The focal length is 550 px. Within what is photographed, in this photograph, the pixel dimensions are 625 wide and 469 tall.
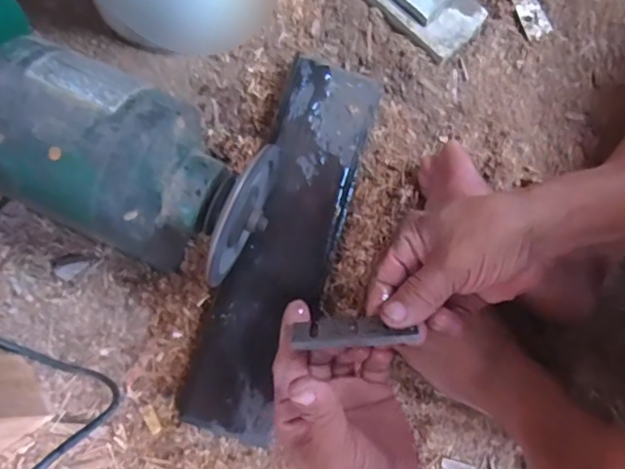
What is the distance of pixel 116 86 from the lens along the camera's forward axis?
0.41m

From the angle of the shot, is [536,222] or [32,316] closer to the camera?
[536,222]

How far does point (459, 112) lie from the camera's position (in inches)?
24.07

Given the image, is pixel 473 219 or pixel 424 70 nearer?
pixel 473 219

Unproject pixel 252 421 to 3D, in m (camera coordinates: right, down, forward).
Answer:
(-0.055, 0.172, 0.510)

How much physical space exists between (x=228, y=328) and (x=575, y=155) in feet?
1.35

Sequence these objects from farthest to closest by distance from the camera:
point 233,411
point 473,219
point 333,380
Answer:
point 233,411 → point 333,380 → point 473,219

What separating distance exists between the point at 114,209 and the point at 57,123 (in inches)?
2.80

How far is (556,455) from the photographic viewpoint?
0.36m

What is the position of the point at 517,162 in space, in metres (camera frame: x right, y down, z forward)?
(0.221, -0.078, 0.596)

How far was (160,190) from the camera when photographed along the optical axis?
1.353 ft

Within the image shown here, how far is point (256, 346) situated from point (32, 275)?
0.23 metres

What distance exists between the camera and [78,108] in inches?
15.55

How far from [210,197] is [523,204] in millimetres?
228

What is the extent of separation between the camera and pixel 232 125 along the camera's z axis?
0.60m

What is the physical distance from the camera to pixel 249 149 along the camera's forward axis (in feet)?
1.88

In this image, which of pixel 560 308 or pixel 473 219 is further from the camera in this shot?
pixel 560 308

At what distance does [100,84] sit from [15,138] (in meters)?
0.07

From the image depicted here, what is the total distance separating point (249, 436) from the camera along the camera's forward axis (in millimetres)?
506

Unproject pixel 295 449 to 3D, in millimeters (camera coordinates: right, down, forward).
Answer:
(-12, 145, 374)

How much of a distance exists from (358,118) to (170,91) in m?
0.21

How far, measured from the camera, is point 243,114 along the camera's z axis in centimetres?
60.2

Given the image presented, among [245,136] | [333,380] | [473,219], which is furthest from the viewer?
[245,136]
